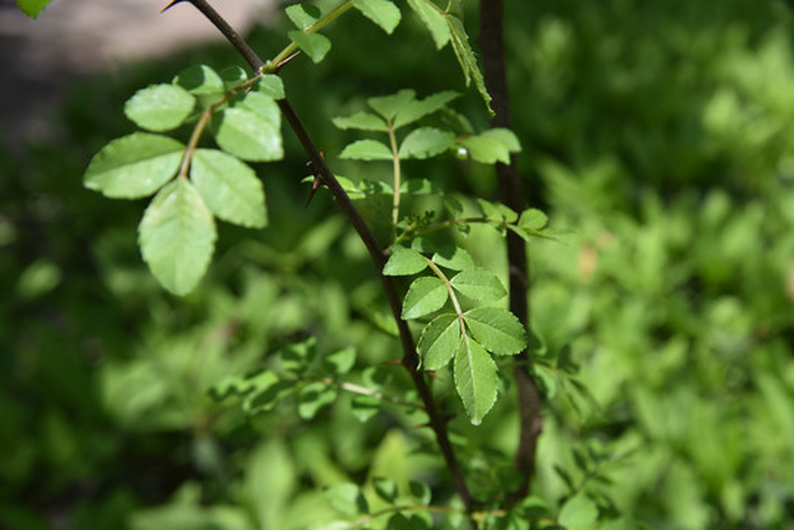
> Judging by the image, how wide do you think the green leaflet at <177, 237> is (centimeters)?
2.0
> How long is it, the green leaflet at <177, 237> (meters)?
0.030
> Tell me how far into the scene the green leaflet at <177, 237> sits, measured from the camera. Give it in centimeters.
27.7
